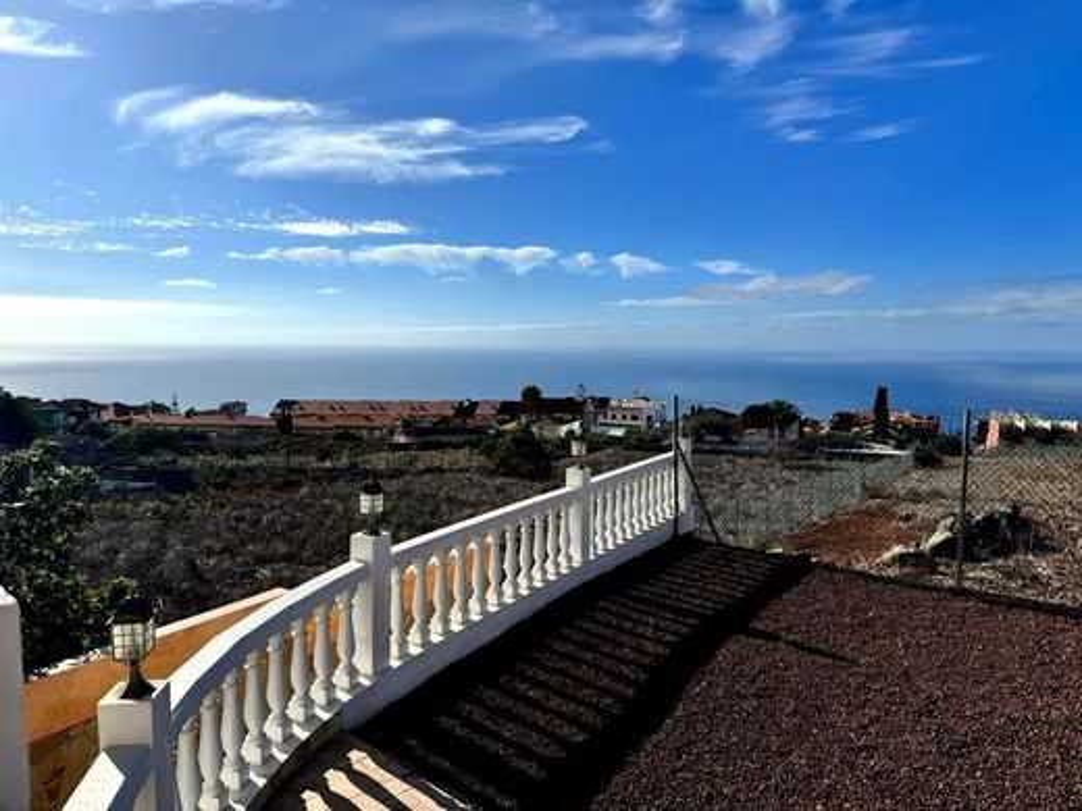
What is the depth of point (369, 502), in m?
4.906
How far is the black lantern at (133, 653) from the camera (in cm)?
246.3
